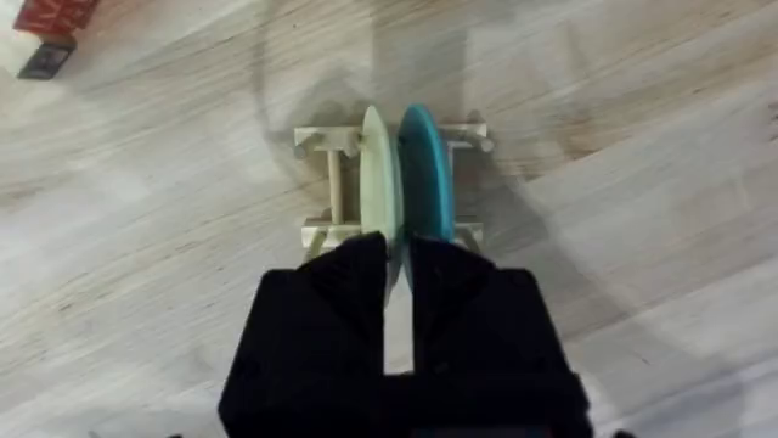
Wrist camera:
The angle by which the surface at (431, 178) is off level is 76°.
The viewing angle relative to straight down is 16°.
